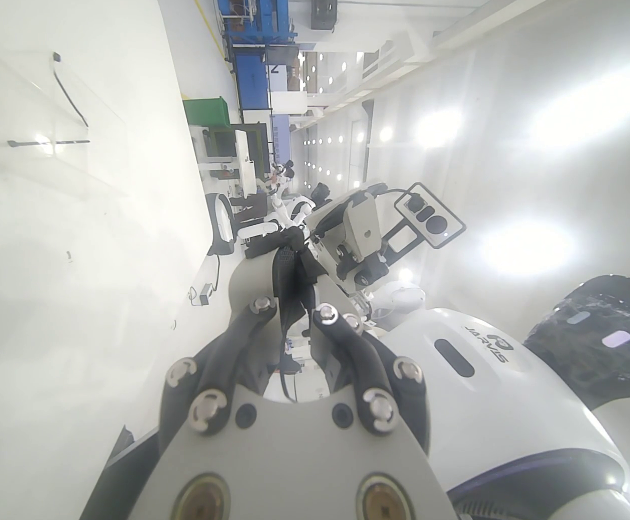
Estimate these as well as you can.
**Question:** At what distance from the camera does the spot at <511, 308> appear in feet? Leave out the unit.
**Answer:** 13.8

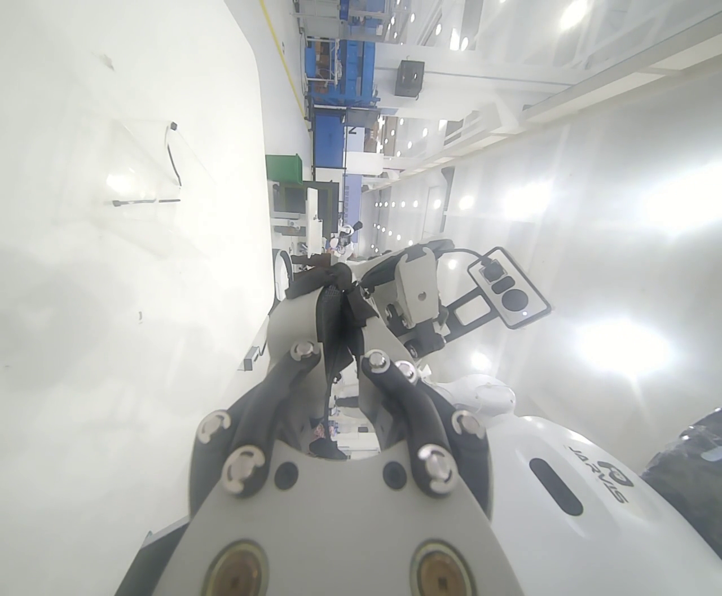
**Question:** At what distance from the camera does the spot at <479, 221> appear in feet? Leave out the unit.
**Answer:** 17.9

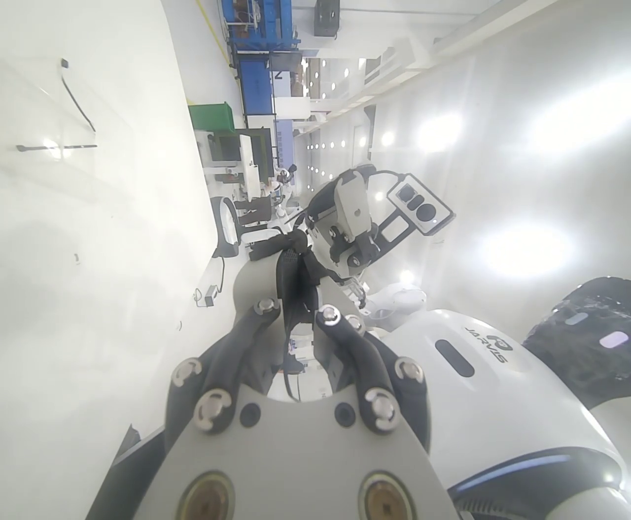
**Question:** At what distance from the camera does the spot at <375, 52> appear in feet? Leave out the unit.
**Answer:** 15.3

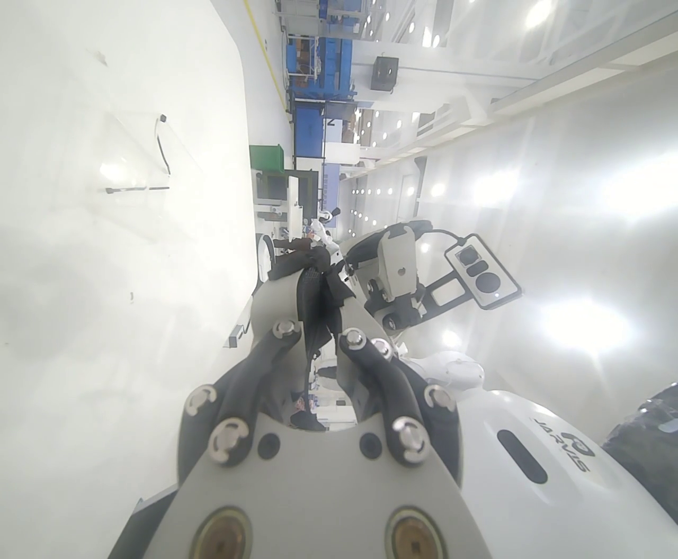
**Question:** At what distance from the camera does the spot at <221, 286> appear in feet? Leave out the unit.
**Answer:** 1.6

